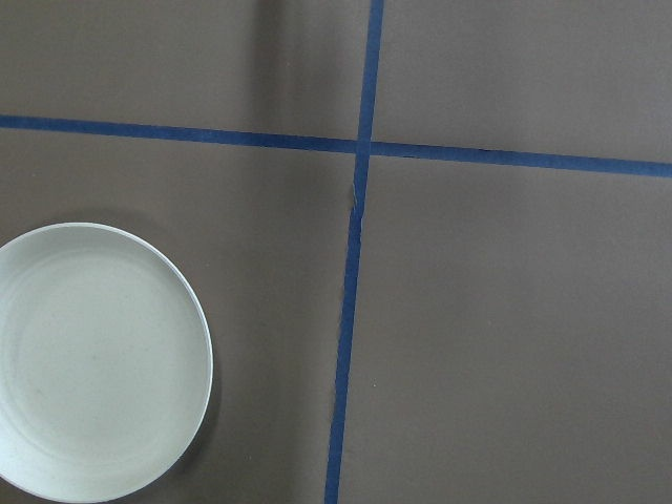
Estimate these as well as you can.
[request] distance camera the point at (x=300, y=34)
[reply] 36.6 centimetres from the camera.
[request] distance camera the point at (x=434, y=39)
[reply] 36.0 centimetres from the camera.
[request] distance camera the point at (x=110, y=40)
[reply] 37.6 centimetres from the camera.
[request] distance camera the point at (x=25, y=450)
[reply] 36.1 centimetres from the camera.
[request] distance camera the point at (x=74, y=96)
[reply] 37.8 centimetres from the camera.
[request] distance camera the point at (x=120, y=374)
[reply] 36.9 centimetres from the camera.
